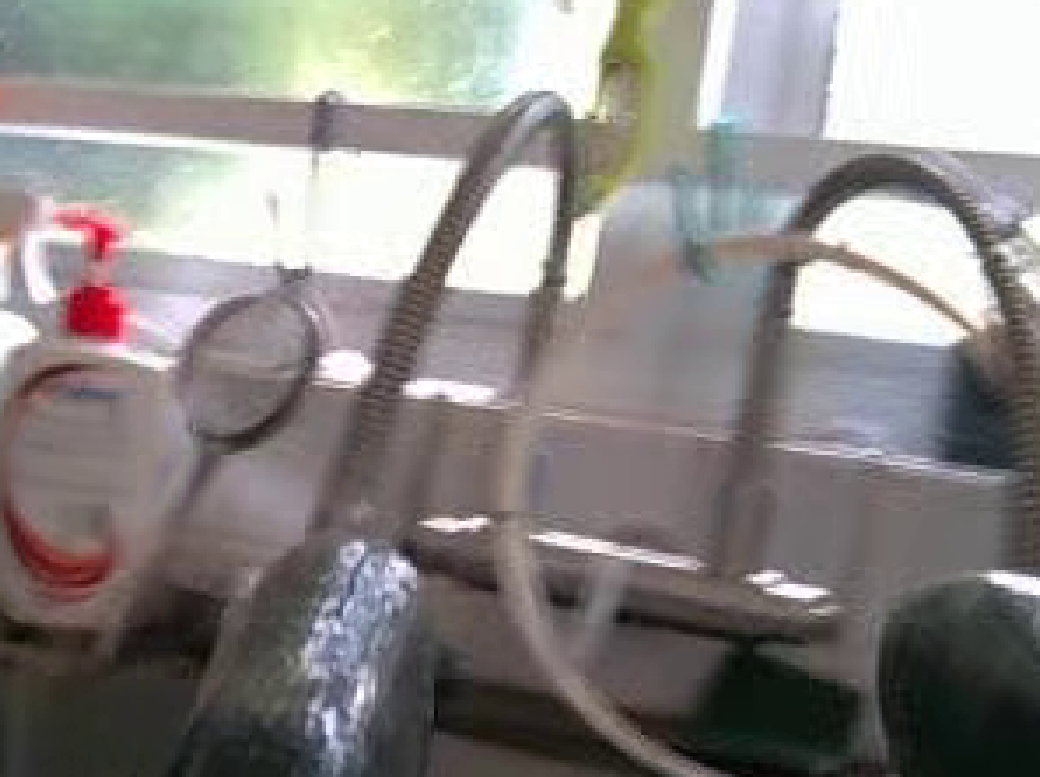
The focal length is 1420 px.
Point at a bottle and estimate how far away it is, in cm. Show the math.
Location: (96, 446)
Opposite edges: (62, 628), (118, 290)
Apparent size = √((118 − 62)² + (628 − 290)²) = 343 px
Actual size ≈ 15.7 cm
Depth = focal length × actual size / apparent size = 1420 × 15.7 / 343 = 65.0 cm
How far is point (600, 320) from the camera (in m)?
0.586
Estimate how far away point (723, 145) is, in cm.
59.3
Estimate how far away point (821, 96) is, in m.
0.659
